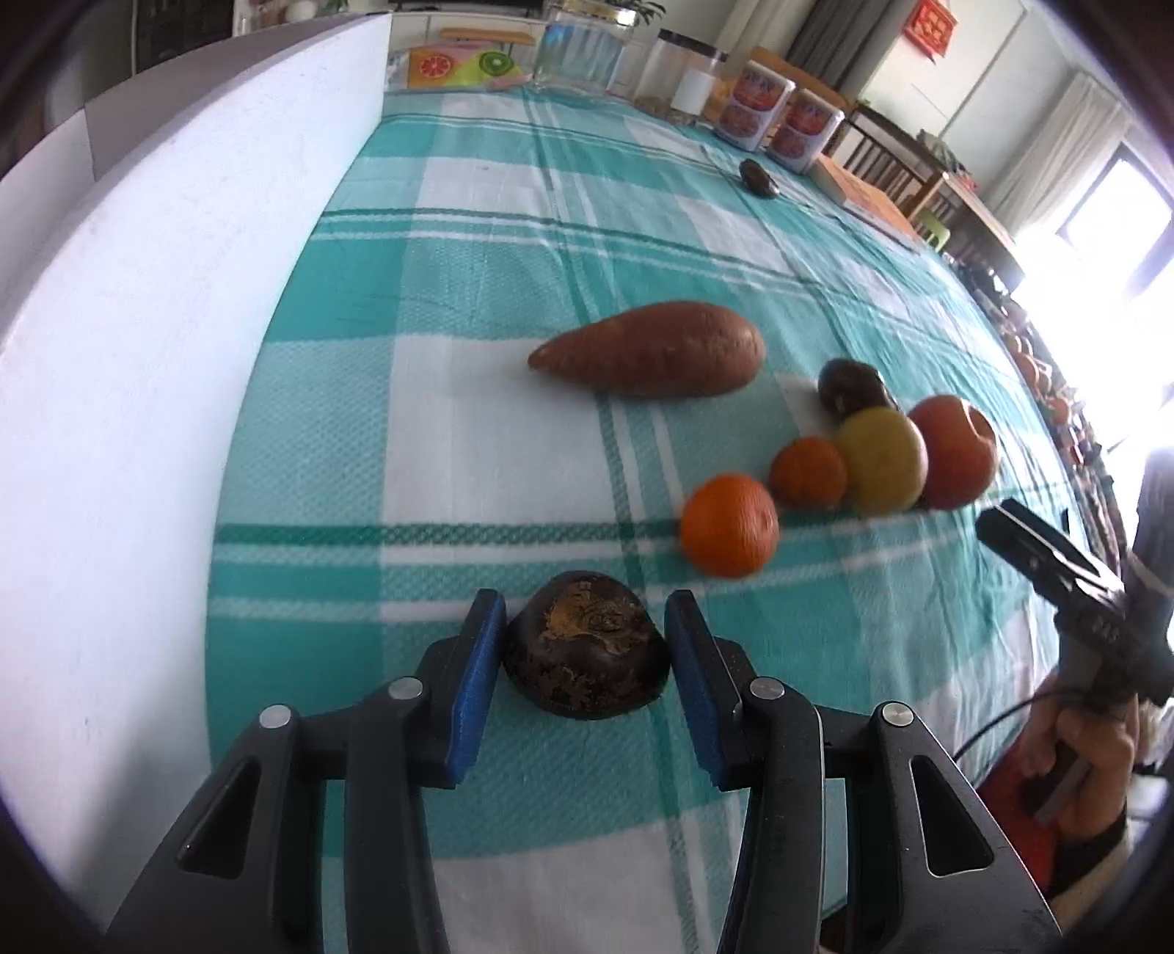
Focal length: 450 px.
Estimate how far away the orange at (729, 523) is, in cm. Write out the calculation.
True size ≈ 3.4 cm
Edges: (729, 472), (729, 578)
Apparent size = 578 - 472 = 106 px
Depth = focal length * true size / apparent size = 450 * 3.4 / 106 = 14.4 cm
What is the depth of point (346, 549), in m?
0.120
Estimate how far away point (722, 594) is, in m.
0.150
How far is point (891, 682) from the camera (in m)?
0.151
